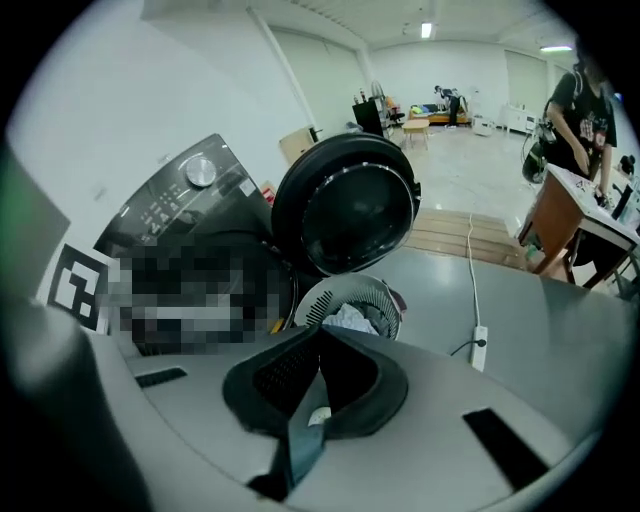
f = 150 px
**What's the distance to the point at (304, 324) from the camera position? [inches]**
21.5

**What's the depth of the point at (425, 245) in this frame? [inches]**
34.6

**How far back from the lens is the point at (380, 201)? [inches]**
15.0

**Order the point at (354, 325) and the point at (411, 282) by distance to the camera: which is closest?**
point at (354, 325)

**Who's closer to the camera, the point at (313, 161) or the point at (419, 226)?**
point at (313, 161)

